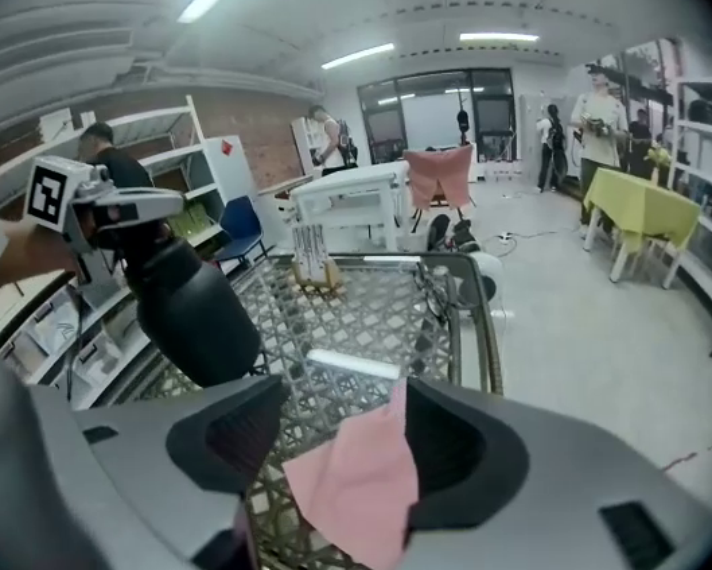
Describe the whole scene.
A gripper holds a piece of pink cloth over a patterned table, with a second gripper device and a black object to the left. Behind them is a bright room with white shelves, a white table, a blue chair and a table with a yellow-green cloth. Several people are standing around the room.
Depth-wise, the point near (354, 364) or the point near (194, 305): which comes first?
the point near (194, 305)
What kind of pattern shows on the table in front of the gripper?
A crisscross lattice pattern
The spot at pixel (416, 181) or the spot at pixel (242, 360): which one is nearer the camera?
the spot at pixel (242, 360)
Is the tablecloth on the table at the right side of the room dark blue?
No, the tablecloth on that table is yellow-green.
